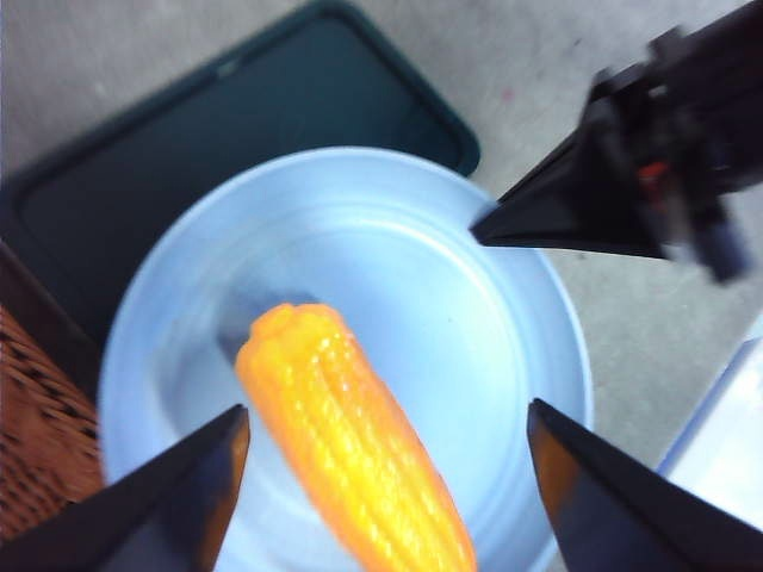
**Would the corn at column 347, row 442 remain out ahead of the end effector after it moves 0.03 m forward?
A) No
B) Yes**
B

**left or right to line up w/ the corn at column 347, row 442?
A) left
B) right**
A

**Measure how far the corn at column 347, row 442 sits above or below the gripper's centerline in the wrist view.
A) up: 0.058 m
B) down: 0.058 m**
B

